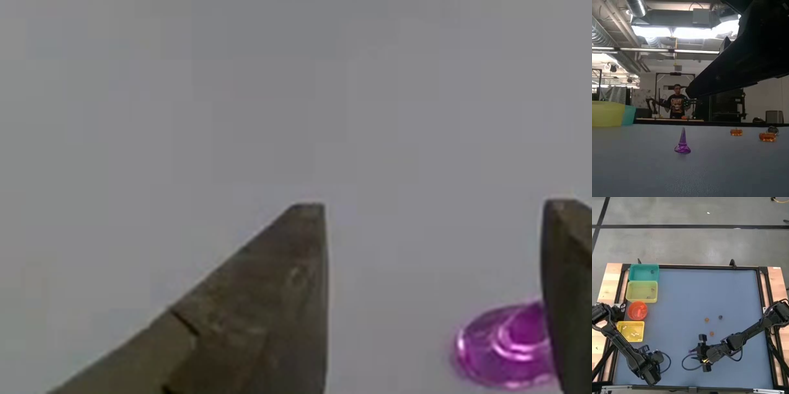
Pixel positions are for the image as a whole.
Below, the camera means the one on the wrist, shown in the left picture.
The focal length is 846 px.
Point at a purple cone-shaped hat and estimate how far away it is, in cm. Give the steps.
Location: (508, 345)
Opposite edges: (493, 308), (509, 390)
Apparent size = √((509 - 493)² + (390 - 308)²) = 84 px
True size ≈ 1.4 cm
Depth = focal length × true size / apparent size = 846 × 1.4 / 84 = 14.1 cm
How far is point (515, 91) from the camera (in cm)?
18.4
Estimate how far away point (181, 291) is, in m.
0.16
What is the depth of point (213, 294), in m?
0.08
